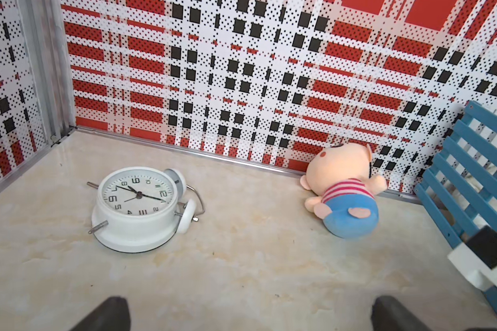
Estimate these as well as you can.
(1) If the arm slides the alarm clock to the left in the image, does that move it toward or away from the plush doll?
Solution: Away from
(2) Sweeping your eyes across this photo in one direction, from which side, left or right, should you start so that the toy crib is seen before the plush doll?
Solution: Right
(3) If you cut out the toy crib and the alarm clock and pasted them in a row keeping their left-to-right order, which would be leftmost, the alarm clock or the toy crib?
Solution: The alarm clock
